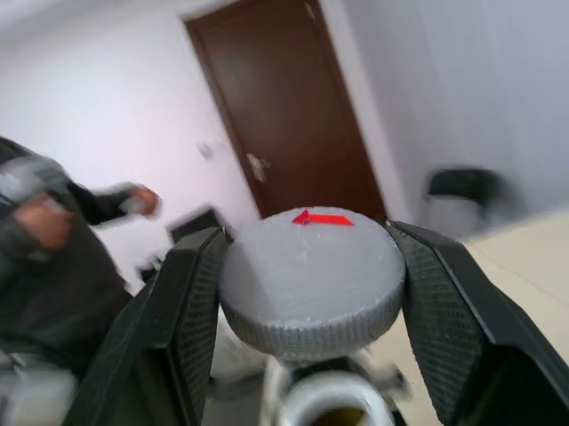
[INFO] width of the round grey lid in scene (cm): 4.6
